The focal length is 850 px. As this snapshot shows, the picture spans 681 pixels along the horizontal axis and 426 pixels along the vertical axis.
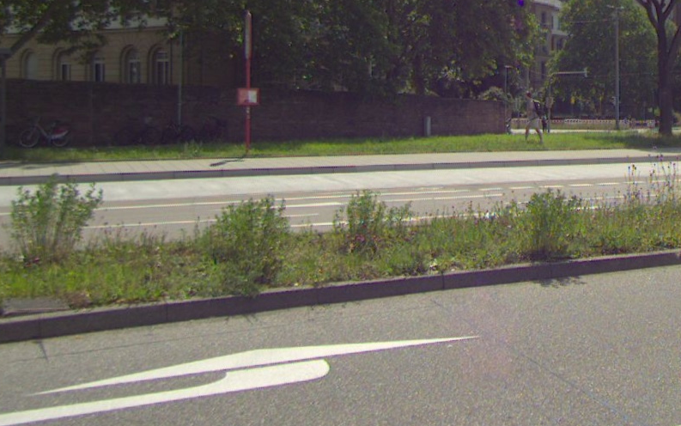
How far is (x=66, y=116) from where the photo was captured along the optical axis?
107ft

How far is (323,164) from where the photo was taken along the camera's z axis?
799 inches

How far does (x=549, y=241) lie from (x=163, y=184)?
1132cm

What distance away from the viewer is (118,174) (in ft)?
62.3

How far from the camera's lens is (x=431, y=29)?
42.9m

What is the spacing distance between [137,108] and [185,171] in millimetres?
16123

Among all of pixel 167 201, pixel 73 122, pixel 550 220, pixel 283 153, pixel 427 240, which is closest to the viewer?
pixel 550 220

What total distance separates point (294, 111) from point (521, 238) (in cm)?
3358

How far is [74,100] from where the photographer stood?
32.8 m

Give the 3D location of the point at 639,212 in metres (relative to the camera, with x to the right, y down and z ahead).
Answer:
(3.24, 0.03, 8.91)

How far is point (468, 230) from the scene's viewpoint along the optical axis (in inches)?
306

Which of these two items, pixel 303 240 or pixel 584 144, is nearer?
pixel 303 240

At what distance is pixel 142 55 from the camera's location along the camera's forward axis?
52932 millimetres

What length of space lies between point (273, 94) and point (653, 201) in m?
30.7

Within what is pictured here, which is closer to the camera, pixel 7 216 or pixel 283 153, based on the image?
pixel 7 216

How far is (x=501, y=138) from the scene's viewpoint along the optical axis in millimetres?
25386

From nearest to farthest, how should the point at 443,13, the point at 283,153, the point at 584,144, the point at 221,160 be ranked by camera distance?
the point at 221,160 → the point at 283,153 → the point at 584,144 → the point at 443,13

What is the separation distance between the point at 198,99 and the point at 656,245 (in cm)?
3071

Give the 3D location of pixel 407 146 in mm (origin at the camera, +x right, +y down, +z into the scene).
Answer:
(1875, -1782, 23932)

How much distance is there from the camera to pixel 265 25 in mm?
35569

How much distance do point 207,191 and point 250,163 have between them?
408cm

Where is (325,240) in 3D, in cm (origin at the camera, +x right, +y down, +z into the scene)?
(-12, 22, 775)

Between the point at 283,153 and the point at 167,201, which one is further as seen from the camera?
the point at 283,153
